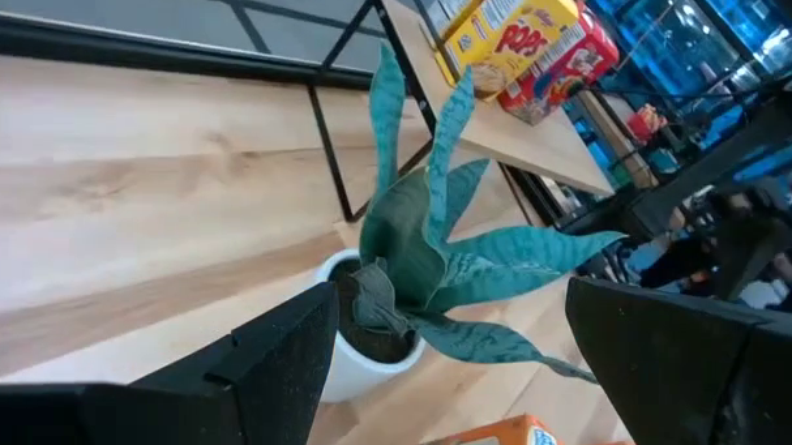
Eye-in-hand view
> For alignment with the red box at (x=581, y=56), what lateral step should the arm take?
To be in line with the red box at (x=581, y=56), the fingertips should slide 161 millimeters right.
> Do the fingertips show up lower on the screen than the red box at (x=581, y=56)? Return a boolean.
True.
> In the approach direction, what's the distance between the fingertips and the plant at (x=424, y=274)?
Looking down the gripper's axis, the fingertips are behind the plant at (x=424, y=274) by 96 millimeters.
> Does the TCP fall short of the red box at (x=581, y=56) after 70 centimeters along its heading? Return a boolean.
false
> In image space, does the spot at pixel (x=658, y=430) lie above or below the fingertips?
In the picture, the spot at pixel (x=658, y=430) is below the fingertips.
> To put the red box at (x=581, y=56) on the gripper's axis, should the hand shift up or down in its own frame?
To aim directly at the red box at (x=581, y=56), the end effector must shift, in its own frame, up.
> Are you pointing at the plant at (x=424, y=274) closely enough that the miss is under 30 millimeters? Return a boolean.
false
